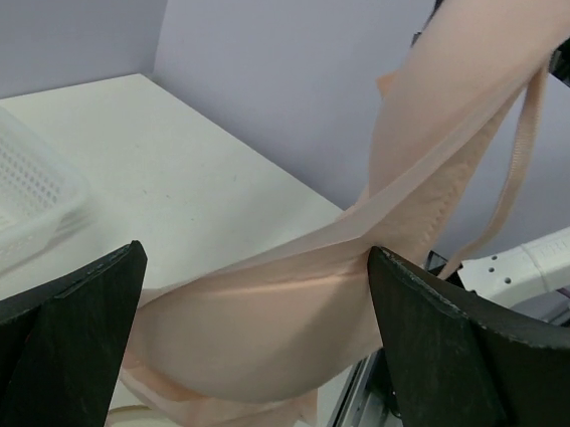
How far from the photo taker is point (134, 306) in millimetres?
138

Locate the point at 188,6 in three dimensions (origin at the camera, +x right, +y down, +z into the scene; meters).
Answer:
(-0.205, -0.440, 0.816)

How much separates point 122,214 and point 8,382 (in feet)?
1.72

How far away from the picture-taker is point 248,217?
2.202 ft

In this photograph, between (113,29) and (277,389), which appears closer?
(277,389)

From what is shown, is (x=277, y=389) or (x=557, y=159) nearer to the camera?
(x=277, y=389)

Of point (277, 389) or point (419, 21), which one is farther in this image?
point (419, 21)

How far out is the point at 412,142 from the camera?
144 millimetres

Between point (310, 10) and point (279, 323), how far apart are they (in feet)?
2.30

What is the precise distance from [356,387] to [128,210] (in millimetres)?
399

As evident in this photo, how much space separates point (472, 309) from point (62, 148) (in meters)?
0.67

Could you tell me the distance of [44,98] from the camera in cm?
68.1

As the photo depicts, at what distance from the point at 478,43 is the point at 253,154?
2.333 feet

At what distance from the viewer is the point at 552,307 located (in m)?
0.76

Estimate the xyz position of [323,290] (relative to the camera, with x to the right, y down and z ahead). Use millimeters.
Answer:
(14, 29, 148)

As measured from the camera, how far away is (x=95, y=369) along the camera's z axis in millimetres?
108

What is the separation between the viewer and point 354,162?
0.80 m

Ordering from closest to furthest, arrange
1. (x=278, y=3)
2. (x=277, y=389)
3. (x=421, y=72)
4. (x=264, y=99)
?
(x=421, y=72) → (x=277, y=389) → (x=278, y=3) → (x=264, y=99)

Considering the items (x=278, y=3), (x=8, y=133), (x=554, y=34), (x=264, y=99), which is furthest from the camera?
(x=264, y=99)

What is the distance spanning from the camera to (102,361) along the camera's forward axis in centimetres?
11.2

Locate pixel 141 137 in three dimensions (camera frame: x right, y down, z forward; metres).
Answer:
(-0.265, -0.141, 0.713)

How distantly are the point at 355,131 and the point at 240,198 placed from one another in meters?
0.27

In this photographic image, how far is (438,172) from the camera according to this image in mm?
134
